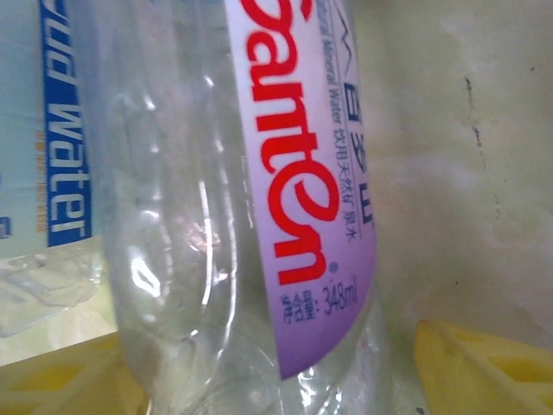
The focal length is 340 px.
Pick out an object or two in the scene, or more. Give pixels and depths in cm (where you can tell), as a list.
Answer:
- blue-lettered bottle (60, 130): 8.7 cm
- clear Ganten bottle (174, 217)

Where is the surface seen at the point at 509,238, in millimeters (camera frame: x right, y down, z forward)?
(60, 8, 86)

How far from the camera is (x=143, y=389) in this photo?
0.081m

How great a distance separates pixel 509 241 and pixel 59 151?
11.9cm

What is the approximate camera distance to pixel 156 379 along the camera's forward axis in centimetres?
7.8

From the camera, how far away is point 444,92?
86mm

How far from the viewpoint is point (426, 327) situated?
0.279 ft

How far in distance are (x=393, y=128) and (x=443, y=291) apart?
0.046m

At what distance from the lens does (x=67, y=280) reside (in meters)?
0.108

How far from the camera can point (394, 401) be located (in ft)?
0.320

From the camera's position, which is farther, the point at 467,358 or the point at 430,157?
the point at 430,157

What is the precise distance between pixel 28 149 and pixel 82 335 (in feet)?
0.248

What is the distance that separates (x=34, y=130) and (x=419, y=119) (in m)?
0.096

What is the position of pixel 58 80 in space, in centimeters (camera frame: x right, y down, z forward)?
(-5.6, -3.2, 8.5)

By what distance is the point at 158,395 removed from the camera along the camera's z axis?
7.9cm

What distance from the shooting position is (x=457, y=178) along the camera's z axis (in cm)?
8.8

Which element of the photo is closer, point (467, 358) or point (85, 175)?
point (467, 358)
